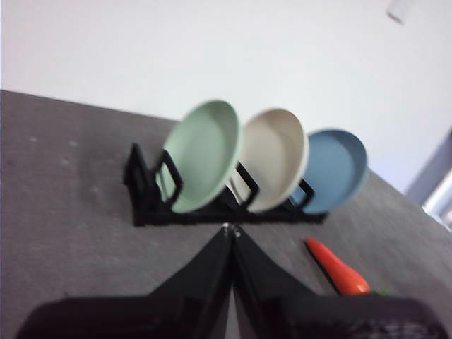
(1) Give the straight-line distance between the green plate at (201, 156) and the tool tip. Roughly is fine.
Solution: 42 cm.
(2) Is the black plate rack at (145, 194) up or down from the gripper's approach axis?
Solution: Down.
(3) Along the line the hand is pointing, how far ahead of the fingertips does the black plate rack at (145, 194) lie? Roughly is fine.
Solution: 30 cm.
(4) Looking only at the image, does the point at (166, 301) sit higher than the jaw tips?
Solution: No.
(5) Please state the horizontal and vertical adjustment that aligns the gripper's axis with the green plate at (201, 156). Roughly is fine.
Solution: 5 cm left, 10 cm down.
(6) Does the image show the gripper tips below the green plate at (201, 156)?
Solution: Yes.
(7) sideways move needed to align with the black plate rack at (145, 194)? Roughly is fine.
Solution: 12 cm left.
